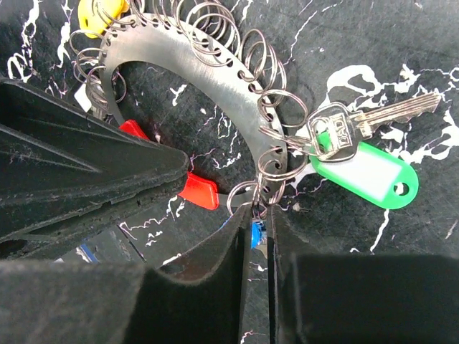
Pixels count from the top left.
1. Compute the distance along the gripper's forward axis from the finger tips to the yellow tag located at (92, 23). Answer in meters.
0.10 meters.
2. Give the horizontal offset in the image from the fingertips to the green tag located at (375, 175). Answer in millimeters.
Right by 47 millimeters.
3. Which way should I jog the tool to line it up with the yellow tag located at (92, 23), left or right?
Left.
